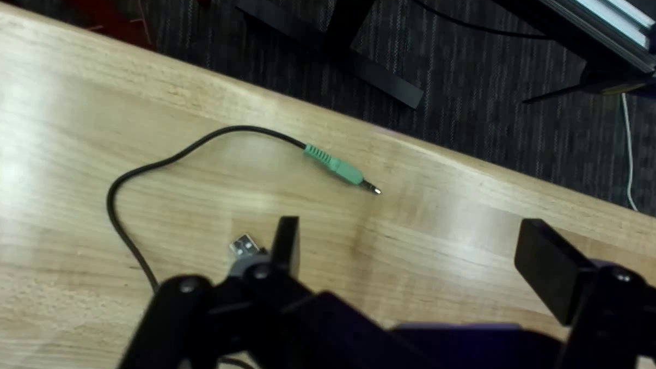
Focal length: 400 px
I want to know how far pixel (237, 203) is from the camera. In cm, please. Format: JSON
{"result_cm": 22.1}
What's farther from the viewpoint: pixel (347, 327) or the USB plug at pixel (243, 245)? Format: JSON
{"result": "USB plug at pixel (243, 245)"}
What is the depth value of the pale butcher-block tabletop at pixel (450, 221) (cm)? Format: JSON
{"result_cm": 23.5}
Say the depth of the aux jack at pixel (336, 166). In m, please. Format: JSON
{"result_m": 0.218}
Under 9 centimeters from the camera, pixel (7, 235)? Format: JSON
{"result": false}
